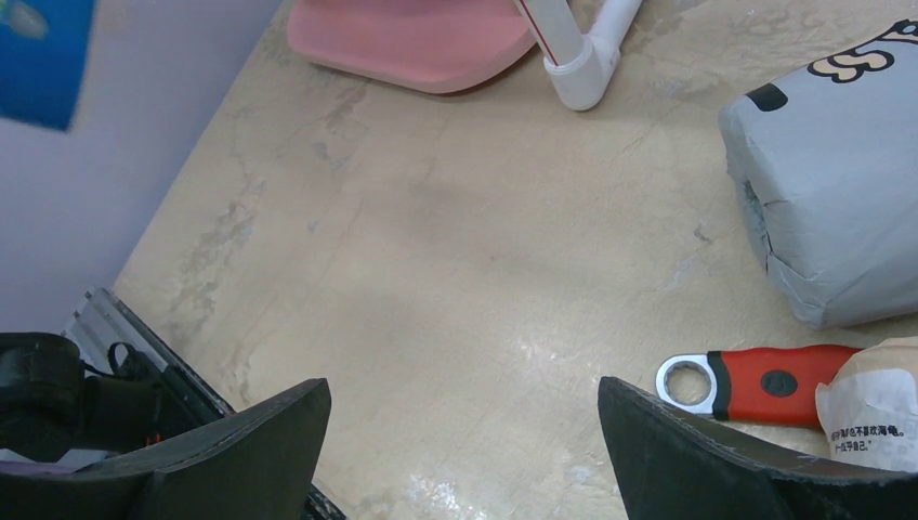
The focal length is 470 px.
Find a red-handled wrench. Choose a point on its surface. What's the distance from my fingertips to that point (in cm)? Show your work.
Where the fingertips would meet: at (459, 382), depth: about 14.6 cm
Red-handled wrench: at (763, 378), depth: about 22.0 cm
Forward = object depth - fingertip depth = 22.0 - 14.6 = 7.4 cm
Right of the fingertips: about 14.2 cm
Down from the fingertips: about 1.7 cm
Distance = sqrt(forward^2 + right^2 + down^2) = sqrt(7.4^2 + 14.2^2 + 1.7^2) = 16.1 cm
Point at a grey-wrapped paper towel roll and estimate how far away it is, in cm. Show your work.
Pixel: (821, 129)
Edge pixels: (818, 60), (818, 327)
Span in the image = 327 - 60 = 267 px
True span: about 10.5 cm
Depth = focal length * true span / span in the image = 470 * 10.5 / 267 = 18.5 cm
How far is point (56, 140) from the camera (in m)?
0.572
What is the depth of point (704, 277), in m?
0.262
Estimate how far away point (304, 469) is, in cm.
12.0
